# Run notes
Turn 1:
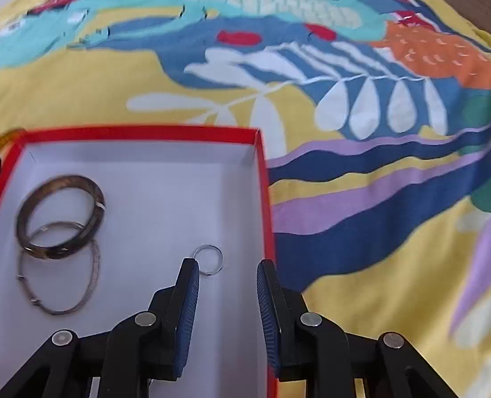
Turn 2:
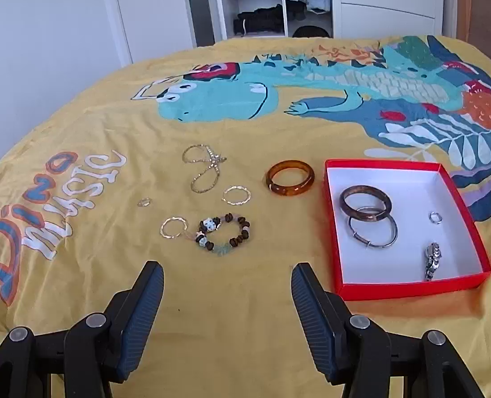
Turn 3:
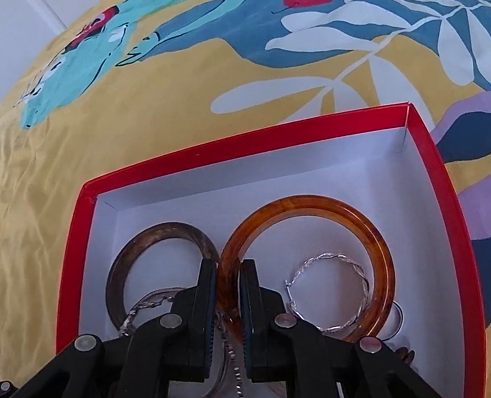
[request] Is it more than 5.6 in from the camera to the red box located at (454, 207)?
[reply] no
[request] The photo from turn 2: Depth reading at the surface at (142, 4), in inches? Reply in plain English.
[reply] Looks like 66.6 in.
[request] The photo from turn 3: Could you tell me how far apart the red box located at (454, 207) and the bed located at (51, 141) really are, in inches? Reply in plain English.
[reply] Around 15.8 in, point to point.
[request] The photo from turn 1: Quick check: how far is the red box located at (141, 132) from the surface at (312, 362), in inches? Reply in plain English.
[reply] I'd say 7.1 in.
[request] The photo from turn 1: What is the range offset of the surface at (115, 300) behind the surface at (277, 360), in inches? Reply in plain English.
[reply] by 3.3 in
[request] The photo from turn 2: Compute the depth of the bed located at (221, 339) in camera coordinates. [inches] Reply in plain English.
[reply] It's about 9.8 in away.
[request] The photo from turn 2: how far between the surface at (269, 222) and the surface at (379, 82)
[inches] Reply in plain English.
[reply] Looks like 24.0 in.
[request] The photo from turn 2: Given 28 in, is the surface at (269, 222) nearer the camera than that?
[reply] yes
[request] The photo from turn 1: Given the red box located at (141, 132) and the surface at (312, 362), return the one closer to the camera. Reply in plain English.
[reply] The surface at (312, 362) is closer.
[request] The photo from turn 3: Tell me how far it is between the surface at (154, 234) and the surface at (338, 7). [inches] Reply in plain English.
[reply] My estimate is 10.0 in.
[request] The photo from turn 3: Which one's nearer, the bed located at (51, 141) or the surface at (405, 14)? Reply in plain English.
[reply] It looks like the surface at (405, 14) is nearer.
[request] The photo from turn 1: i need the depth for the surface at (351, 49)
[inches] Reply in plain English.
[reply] I'd say 13.9 in.
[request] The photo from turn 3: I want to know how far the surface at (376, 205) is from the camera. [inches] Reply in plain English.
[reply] Roughly 5.2 in from the viewpoint.
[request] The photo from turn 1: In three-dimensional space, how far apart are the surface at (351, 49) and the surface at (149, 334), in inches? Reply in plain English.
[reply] My estimate is 17.1 in.
